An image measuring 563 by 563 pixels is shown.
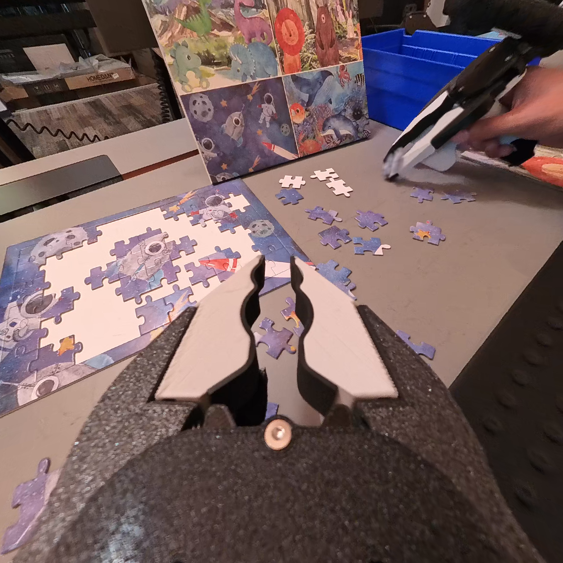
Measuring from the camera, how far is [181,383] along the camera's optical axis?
66mm

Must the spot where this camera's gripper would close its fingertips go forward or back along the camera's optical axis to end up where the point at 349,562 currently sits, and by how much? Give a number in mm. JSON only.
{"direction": "back", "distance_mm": 116}

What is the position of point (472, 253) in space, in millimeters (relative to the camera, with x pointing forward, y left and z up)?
(257, -208, 30)

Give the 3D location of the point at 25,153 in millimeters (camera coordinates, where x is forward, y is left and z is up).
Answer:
(1040, 1127, 564)

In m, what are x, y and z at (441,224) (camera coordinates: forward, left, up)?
(0.288, -0.195, 0.070)

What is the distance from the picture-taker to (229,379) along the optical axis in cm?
6.7

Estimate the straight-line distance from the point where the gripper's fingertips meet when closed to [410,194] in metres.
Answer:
0.267

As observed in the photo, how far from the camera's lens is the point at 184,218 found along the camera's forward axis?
310 millimetres

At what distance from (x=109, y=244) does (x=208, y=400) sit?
298 mm

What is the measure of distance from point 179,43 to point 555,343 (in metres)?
0.479

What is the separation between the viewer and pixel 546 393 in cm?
15.3

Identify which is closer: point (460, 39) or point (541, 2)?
point (541, 2)

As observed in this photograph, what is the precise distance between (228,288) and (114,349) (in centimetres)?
16.5

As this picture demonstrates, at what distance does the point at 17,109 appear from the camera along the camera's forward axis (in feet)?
8.223

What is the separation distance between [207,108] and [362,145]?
26.2cm

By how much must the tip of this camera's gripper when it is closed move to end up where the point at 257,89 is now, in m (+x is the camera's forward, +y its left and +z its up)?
(0.181, 0.033, 0.257)

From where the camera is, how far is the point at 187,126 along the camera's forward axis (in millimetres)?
488

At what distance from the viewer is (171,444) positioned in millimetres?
50

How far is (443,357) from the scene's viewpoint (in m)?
0.192

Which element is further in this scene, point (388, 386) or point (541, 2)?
point (541, 2)

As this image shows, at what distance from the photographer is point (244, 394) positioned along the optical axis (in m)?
0.073

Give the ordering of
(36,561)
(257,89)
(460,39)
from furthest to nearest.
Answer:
(460,39) → (257,89) → (36,561)

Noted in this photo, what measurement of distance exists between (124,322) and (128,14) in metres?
0.363

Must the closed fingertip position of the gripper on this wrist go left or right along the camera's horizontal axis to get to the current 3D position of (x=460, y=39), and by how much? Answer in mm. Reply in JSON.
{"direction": "right", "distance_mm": 346}

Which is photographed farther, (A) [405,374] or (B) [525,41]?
(B) [525,41]

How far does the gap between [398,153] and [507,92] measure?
119mm

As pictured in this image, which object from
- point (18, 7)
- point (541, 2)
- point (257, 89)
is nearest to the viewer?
point (541, 2)
